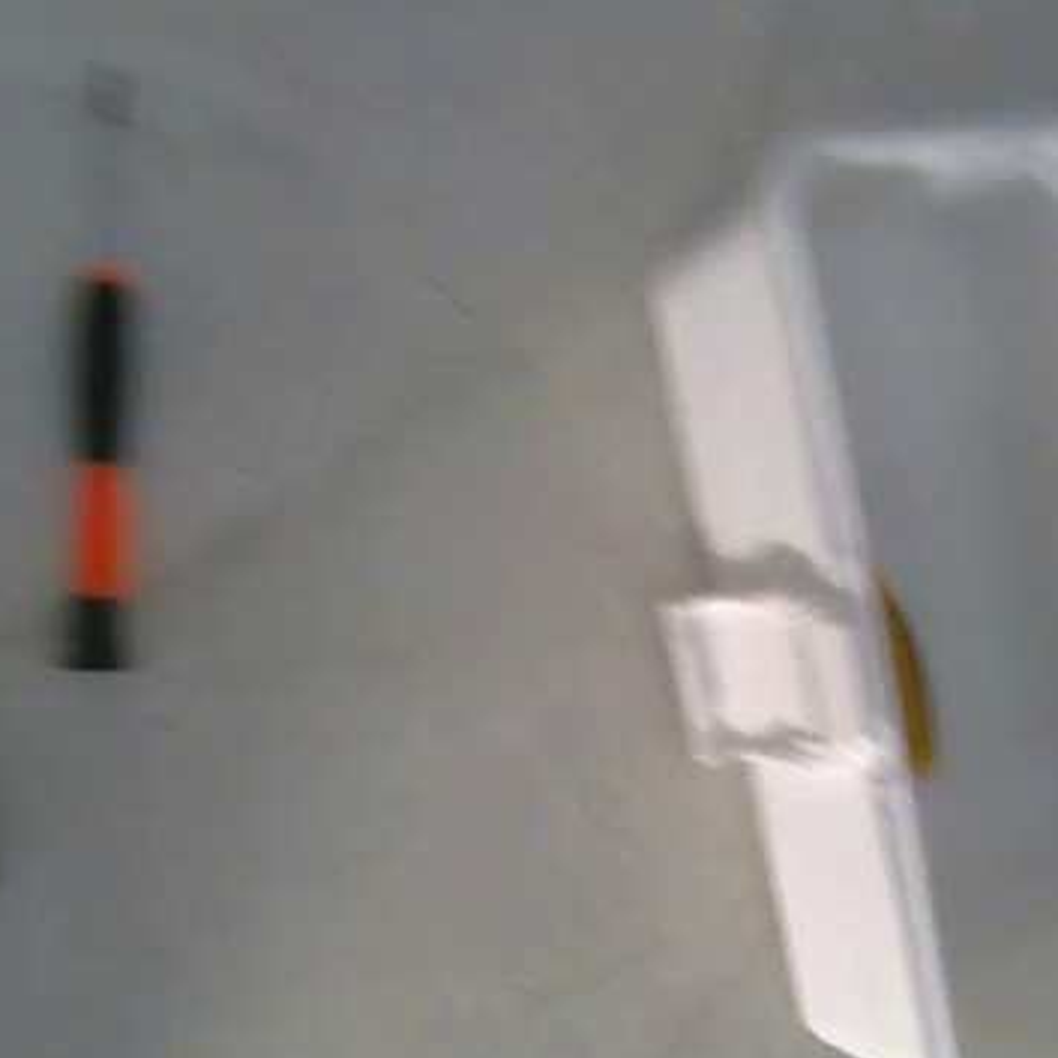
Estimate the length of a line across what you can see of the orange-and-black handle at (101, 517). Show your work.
Physical size ≈ 9.6 cm
Endpoints: (97, 670), (110, 269)
Apparent size = √((110 − 97)² + (670 − 269)²) = 401 px
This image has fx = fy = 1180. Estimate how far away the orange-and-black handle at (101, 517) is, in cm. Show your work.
Distance from the camera = focal length × physical size / apparent size = 1180 × 9.6 / 401 = 28.2 cm
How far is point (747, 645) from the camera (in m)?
0.329
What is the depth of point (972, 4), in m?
0.403
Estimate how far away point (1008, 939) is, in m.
0.405
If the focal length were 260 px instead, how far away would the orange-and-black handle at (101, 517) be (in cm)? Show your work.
Distance from the camera = focal length × physical size / apparent size = 260 × 9.6 / 401 = 6.2 cm
